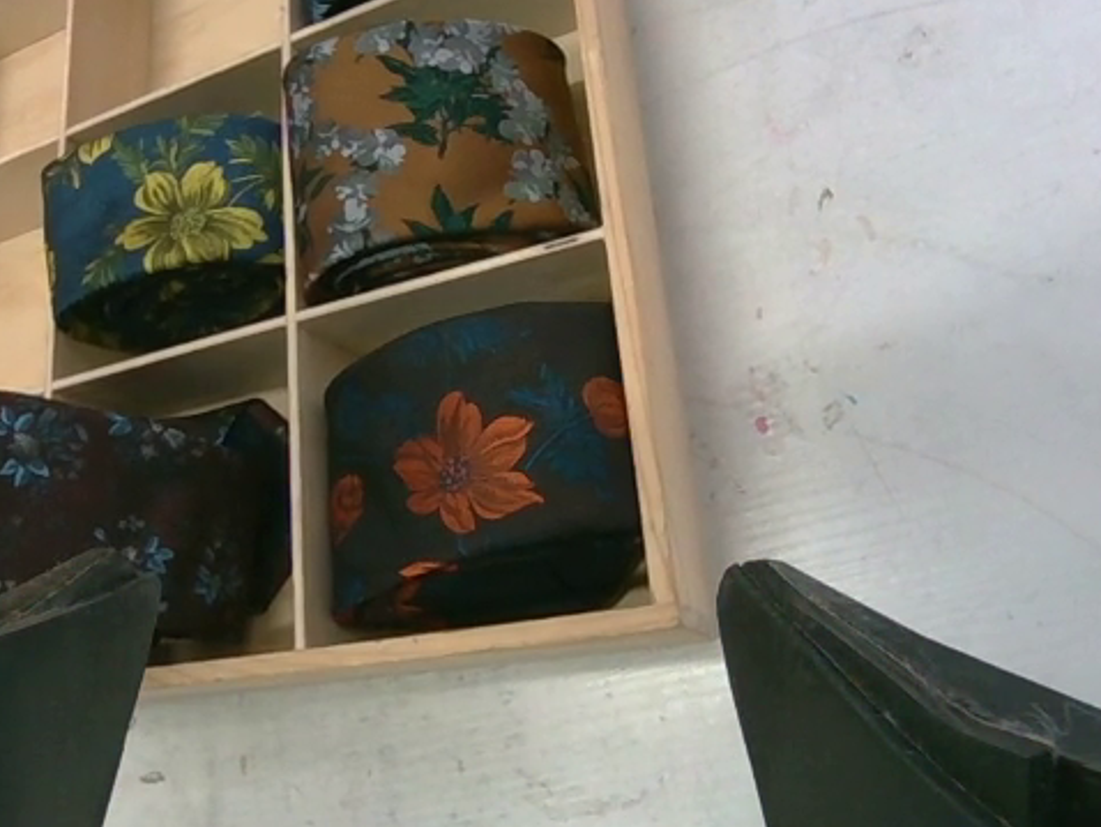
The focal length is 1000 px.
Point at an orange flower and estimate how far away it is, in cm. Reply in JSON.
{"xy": [468, 487], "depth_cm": 26.5}
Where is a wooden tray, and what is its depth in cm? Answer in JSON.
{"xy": [14, 21], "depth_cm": 48.9}
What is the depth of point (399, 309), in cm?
31.7
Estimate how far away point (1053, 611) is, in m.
0.26
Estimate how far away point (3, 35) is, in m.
0.50
